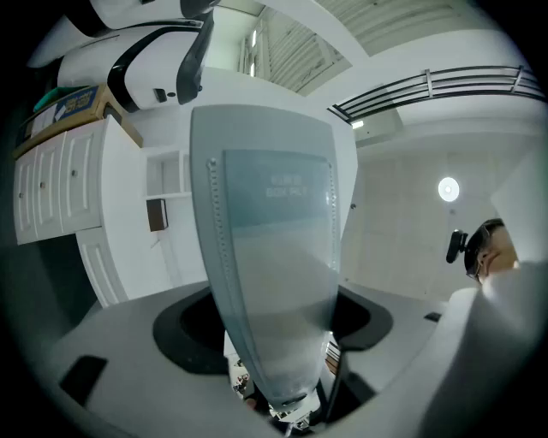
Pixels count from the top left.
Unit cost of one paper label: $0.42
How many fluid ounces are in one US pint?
16 fluid ounces
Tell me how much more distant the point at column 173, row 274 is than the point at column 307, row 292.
734 mm
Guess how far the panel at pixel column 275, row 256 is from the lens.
66 mm
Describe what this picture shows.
A wide fisheye view of a mostly white room shows a large blue-grey object close to the camera, with cabinets on the left and a person's head at the right edge.
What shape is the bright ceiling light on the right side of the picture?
The bright ceiling light is round.
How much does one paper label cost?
$0.42
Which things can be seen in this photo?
In view are a big pale blue-grey object in the middle, white cabinets, open shelves, a cardboard box, a dark railing, ceiling lights and part of a person.
